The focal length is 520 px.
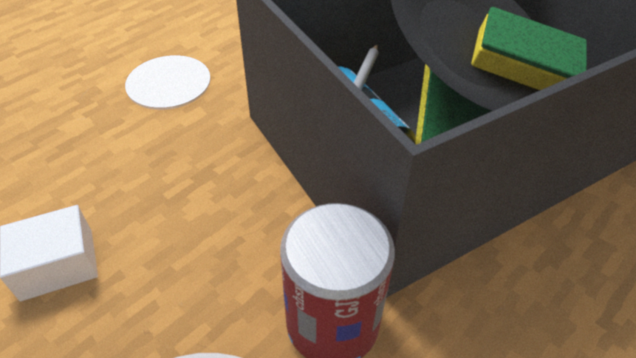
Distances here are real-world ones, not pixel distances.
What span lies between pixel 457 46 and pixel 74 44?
0.486m

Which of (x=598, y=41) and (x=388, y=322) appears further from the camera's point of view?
(x=598, y=41)

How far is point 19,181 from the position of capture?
51.3 cm

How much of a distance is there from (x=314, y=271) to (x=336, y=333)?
0.055m

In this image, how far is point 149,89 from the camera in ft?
1.982

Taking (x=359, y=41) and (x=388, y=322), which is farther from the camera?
(x=359, y=41)

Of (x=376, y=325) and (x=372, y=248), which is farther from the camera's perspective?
(x=376, y=325)

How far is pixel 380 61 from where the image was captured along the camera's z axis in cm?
62.0

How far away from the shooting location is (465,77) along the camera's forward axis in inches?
17.83

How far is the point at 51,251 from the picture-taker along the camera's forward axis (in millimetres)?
413

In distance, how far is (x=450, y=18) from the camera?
488 mm

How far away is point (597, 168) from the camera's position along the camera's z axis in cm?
49.0

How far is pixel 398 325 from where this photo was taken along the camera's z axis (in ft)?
1.360

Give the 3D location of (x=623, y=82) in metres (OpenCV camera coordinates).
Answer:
(0.231, -0.073, 0.390)

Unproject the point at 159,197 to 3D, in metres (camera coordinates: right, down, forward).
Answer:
(-0.153, 0.017, 0.501)

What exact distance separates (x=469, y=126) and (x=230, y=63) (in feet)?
1.307

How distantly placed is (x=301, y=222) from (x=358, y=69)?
31.2cm
